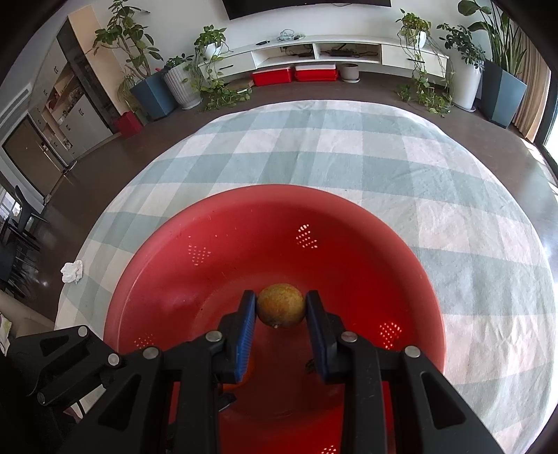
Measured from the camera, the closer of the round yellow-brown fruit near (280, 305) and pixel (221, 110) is the round yellow-brown fruit near (280, 305).
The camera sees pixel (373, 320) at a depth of 0.108m.
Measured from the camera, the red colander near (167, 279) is 0.142m away.
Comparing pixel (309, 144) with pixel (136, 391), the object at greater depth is pixel (309, 144).
